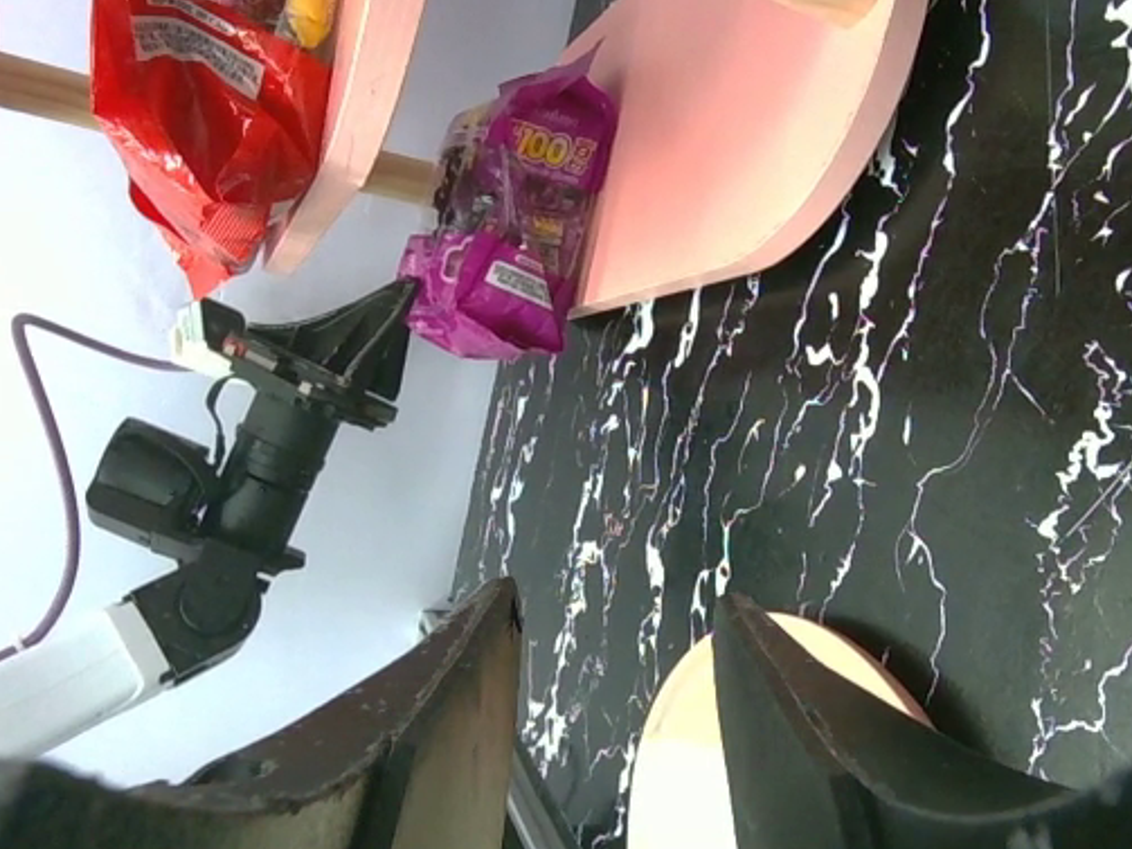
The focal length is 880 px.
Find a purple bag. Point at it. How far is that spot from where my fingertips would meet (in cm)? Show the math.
Where the fingertips would meet: pixel (606, 606), depth ~ 14.9 cm
Purple bag: pixel (525, 156), depth ~ 47.8 cm
Ahead = object depth - fingertip depth = 47.8 - 14.9 = 32.9 cm
Right of the fingertips ~ -4.8 cm
Down from the fingertips ~ -20.1 cm
Distance = sqrt(ahead**2 + right**2 + down**2) = sqrt(32.9**2 + (-4.8)**2 + (-20.1)**2) = 38.9 cm
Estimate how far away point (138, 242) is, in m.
0.65
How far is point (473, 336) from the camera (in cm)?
50.2
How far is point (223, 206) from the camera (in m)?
0.28
